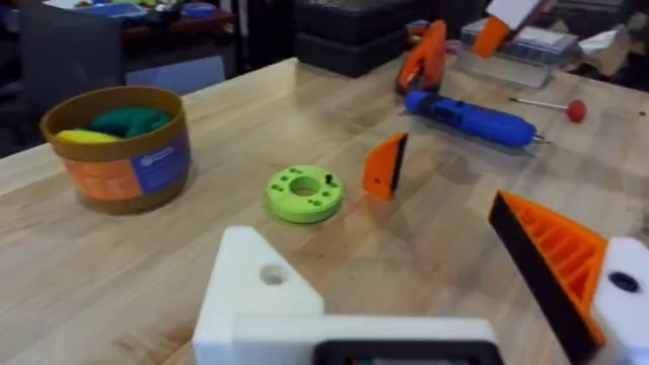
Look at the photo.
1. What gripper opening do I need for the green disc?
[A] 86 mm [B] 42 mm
A
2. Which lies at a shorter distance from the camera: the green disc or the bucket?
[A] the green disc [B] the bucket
B
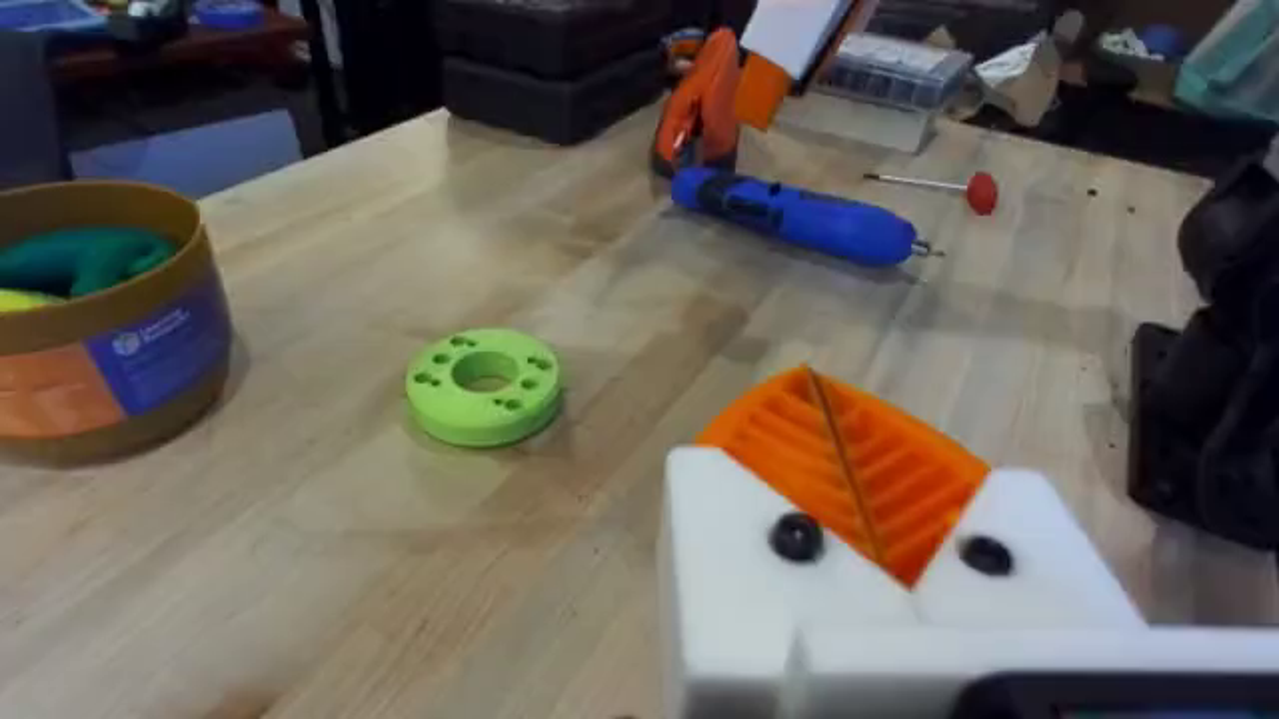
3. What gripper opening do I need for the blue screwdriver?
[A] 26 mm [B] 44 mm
B
